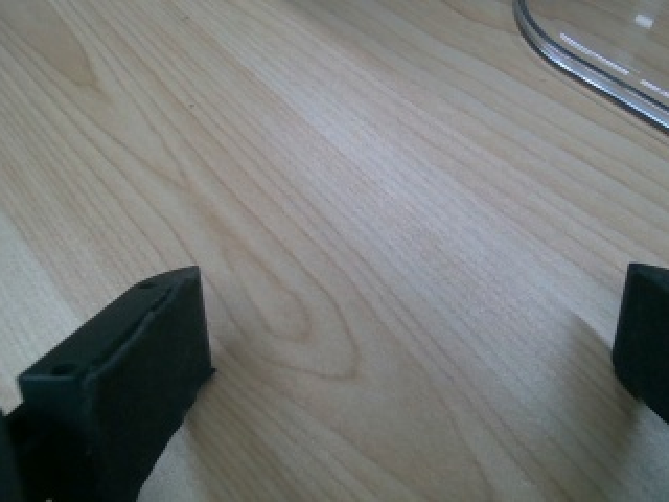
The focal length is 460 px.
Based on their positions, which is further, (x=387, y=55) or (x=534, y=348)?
(x=387, y=55)

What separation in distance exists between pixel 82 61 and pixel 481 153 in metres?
0.127

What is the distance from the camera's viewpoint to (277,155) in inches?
4.95

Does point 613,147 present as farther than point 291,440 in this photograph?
Yes

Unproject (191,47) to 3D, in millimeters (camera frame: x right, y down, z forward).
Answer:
(-46, -66, 149)

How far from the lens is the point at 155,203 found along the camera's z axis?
121 mm

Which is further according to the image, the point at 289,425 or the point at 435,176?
the point at 435,176

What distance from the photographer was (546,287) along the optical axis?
4.01 inches

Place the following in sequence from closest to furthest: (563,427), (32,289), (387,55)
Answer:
(563,427) → (32,289) → (387,55)

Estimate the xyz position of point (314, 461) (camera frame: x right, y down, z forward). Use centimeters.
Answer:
(-0.4, 4.1, 8.9)

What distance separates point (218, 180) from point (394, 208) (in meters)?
0.047

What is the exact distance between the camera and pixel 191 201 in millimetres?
120

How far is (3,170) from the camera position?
0.426 feet

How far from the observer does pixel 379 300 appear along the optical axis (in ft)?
0.340

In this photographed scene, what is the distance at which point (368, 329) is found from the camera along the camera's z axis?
3.96 inches

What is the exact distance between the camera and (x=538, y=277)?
103 millimetres

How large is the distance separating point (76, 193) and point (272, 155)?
0.171 feet

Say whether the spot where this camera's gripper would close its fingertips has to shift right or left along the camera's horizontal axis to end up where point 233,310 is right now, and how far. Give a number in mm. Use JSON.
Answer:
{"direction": "left", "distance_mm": 40}

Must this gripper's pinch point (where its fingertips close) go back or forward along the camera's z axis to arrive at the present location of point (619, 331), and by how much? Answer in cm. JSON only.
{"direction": "back", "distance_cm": 3.1}

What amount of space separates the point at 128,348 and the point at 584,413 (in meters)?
0.085

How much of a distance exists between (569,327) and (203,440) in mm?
81

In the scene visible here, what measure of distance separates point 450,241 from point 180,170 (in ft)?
0.243

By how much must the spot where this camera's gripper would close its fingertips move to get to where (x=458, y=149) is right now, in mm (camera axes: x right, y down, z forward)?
(17, -34, 11)

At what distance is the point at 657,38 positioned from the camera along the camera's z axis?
137 mm

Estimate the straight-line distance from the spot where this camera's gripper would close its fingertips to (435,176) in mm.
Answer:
29

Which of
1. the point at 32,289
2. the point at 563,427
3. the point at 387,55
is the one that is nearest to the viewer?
the point at 563,427

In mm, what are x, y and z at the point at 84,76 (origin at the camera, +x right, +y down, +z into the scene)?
(-77, -54, 146)
